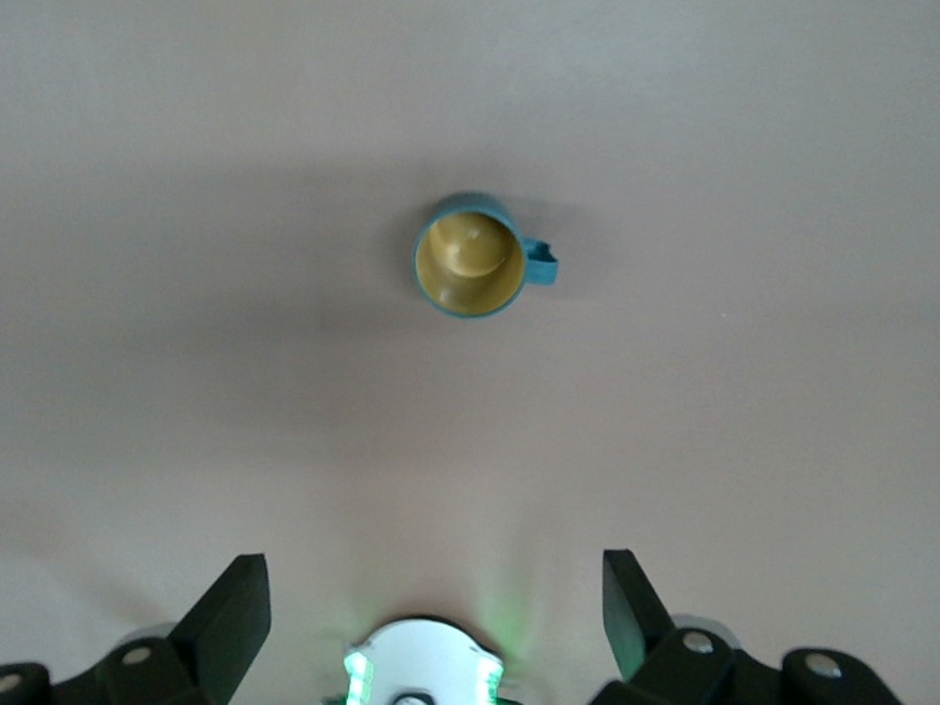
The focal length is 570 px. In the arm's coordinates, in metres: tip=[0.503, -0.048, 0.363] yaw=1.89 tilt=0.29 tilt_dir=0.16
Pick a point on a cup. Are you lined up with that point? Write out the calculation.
Cup: pixel (475, 260)
Spot straight below the gripper: (474, 261)
Gap right in the picture ≈ 0.001 m
Gap up in the picture ≈ 0.002 m
Picture right, in the arm's axes = (cos(yaw), sin(yaw)) = (cos(1.89), sin(1.89)) = (-0.314, 0.949)
Picture up, in the arm's axes = (-sin(yaw), cos(yaw)) = (-0.949, -0.314)
Move = gap right * picture right + gap up * picture up = 0.001 * (-0.314, 0.949) + 0.002 * (-0.949, -0.314) = (-0.002, 0.000) m
Target = tip + move = (0.503, -0.048) + (-0.002, 0.000) = (0.501, -0.048) m
Length of the move = sqrt((-0.002)^2 + 0.000^2) = 0.002 m
Lined up (within 0.02 m)? 0.002 < 0.02, so yes
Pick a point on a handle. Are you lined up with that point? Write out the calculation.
Handle: pixel (544, 265)
Spot straight below the gripper: (474, 261)
Gap right in the picture ≈ 0.056 m
Gap up in the picture ≈ 0.012 m
Picture right, in the arm's axes = (cos(yaw), sin(yaw)) = (cos(1.89), sin(1.89)) = (-0.314, 0.949)
Picture up, in the arm's axes = (-sin(yaw), cos(yaw)) = (-0.949, -0.314)
Move = gap right * picture right + gap up * picture up = 0.056 * (-0.314, 0.949) + 0.012 * (-0.949, -0.314) = (-0.029, 0.049) m
Target = tip + move = (0.503, -0.048) + (-0.029, 0.049) = (0.474, 0.001) m
Length of the move = sqrt((-0.029)^2 + 0.049^2) = 0.057 m
Lined up (within 0.02 m)? 0.057 >= 0.02, so no
